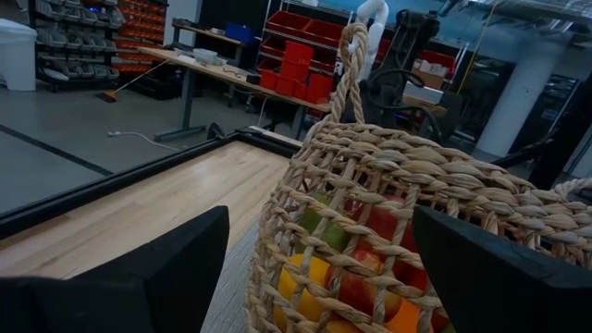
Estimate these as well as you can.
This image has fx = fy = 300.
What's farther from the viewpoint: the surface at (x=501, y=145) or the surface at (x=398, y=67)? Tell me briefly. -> The surface at (x=501, y=145) lies farther out.
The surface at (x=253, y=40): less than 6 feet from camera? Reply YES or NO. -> NO
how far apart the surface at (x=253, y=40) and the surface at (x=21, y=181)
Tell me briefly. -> About 11.1 feet, straight-line.
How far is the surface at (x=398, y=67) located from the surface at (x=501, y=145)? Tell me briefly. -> Roughly 15.6 feet.
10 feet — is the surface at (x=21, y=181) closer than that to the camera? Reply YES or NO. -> YES
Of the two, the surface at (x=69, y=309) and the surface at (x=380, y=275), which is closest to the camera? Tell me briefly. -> The surface at (x=69, y=309) sits closer.
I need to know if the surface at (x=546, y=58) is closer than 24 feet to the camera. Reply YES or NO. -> YES
